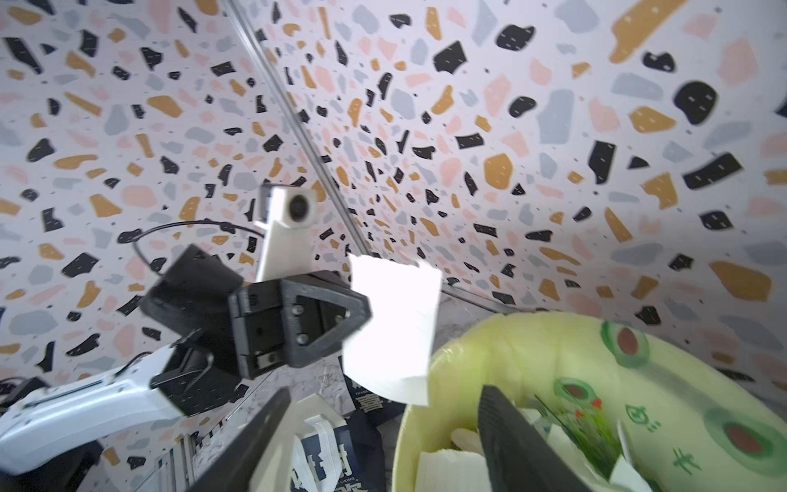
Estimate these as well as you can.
<question>Measure the gap from the fingertips to the yellow-green avocado liner at x=533, y=362. (in m) Return JSON.</question>
<answer>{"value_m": 0.282}</answer>
<question>whats the distance gripper tips -> the white takeout receipt at x=392, y=323
(in m) Return JSON.</question>
<answer>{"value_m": 0.073}</answer>
